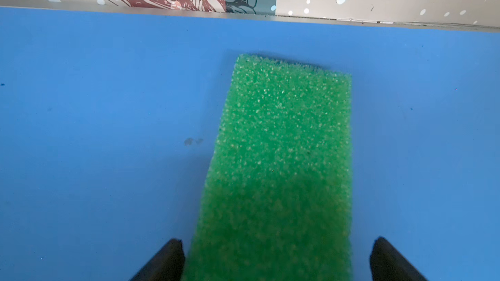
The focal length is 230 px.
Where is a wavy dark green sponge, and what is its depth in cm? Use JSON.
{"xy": [268, 270], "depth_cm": 8.9}
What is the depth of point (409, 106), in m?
0.153
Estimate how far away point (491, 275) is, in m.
0.114
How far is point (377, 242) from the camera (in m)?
0.091
